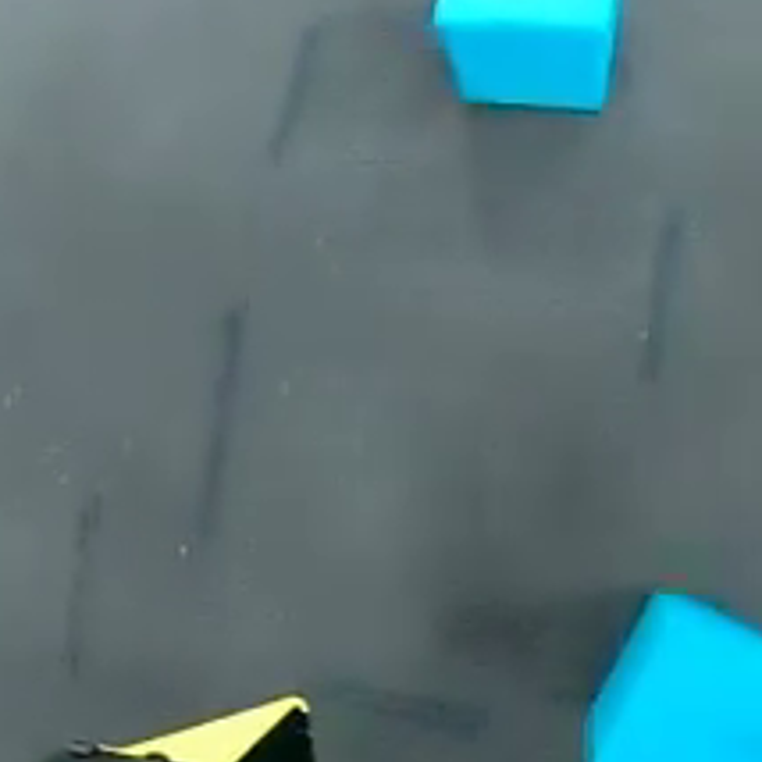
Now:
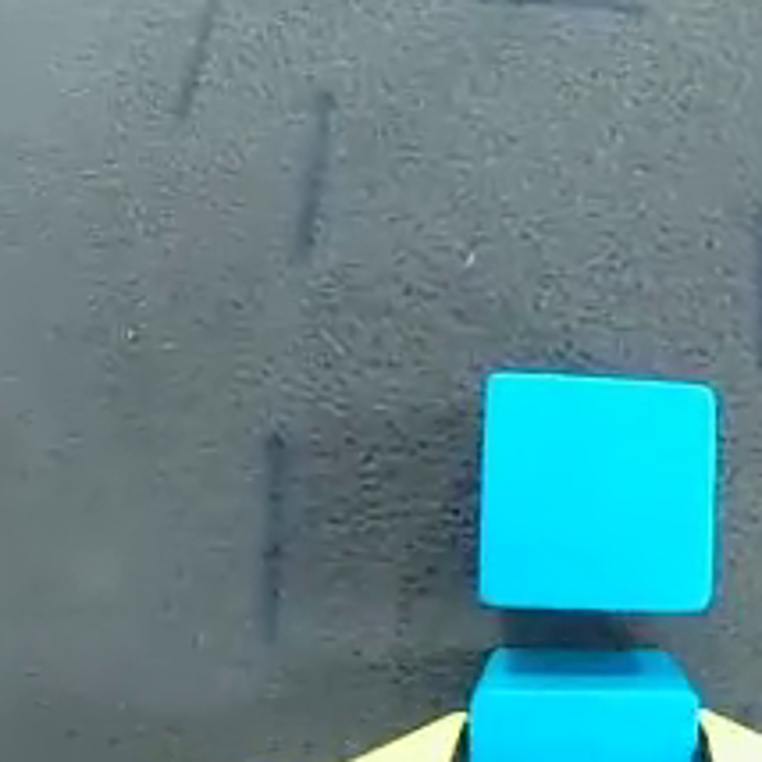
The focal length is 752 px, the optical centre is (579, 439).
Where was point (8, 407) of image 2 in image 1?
[115, 46]
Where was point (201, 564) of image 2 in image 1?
[245, 123]
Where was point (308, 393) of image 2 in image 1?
[348, 6]
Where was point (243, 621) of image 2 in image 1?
[269, 159]
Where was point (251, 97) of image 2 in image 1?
out of view
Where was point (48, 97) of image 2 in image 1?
out of view
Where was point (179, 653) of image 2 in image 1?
[212, 191]
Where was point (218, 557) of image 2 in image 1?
[260, 116]
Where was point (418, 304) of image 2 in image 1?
out of view
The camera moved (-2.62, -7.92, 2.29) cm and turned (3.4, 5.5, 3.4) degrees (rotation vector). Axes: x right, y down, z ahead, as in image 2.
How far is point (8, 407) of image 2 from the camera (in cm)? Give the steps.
Same point in image 1: (115, 46)
Lens distortion: too large to triangulate
Depth ≈ 11.8 cm
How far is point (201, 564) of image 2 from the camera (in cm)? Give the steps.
Same point in image 1: (245, 123)
Lens distortion: too large to triangulate
Depth ≈ 11.9 cm
